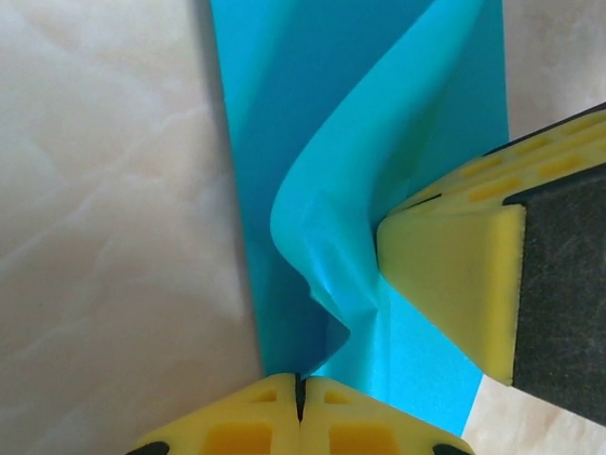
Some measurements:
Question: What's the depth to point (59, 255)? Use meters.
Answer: 0.069 meters

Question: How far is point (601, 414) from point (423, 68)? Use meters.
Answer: 0.086 meters

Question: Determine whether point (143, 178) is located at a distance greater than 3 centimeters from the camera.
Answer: Yes

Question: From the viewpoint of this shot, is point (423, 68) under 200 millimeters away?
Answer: Yes

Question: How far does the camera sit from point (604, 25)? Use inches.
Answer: 6.6 inches

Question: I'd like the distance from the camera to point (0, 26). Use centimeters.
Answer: 6.3 centimeters

